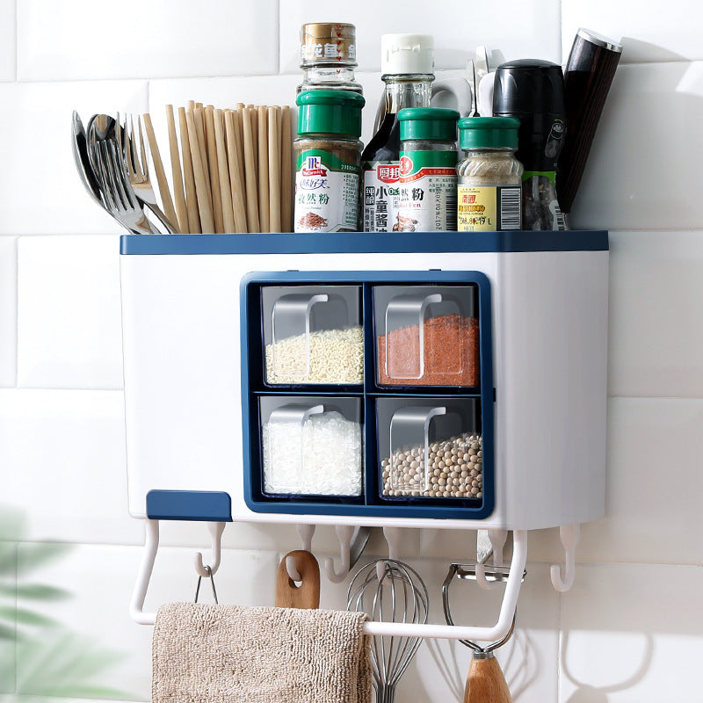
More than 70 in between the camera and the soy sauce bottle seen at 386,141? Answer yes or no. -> No
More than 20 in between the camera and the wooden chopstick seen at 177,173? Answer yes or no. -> Yes
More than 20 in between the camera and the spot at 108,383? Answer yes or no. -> Yes
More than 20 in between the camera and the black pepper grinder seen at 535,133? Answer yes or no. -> Yes
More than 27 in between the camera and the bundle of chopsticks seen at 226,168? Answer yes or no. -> Yes
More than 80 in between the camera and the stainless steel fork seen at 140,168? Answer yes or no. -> No
